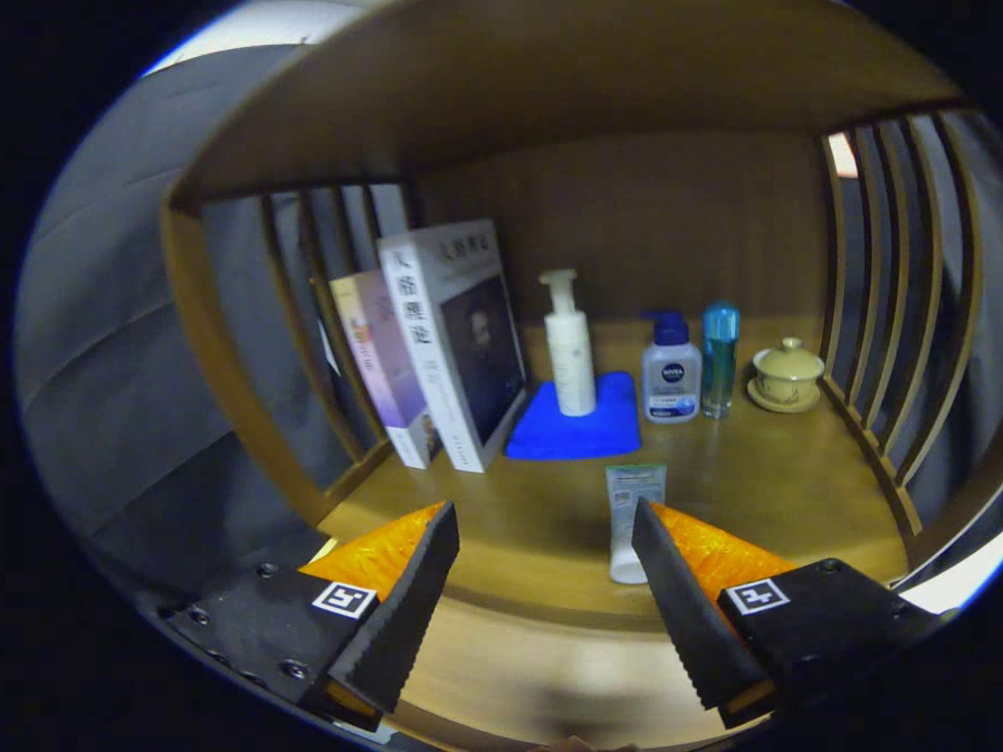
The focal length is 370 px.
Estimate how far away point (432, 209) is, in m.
0.438
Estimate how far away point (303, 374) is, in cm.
72.2
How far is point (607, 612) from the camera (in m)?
0.188
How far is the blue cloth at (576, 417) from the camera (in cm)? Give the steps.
Real size ~ 12.9 cm
Opposite edges: (516, 425), (636, 410)
Size in pixels = sqrt((636 - 516)**2 + (425 - 410)**2) = 121 px
Depth = focal length * real size / size in pixels = 370 * 12.9 / 121 = 39.4 cm
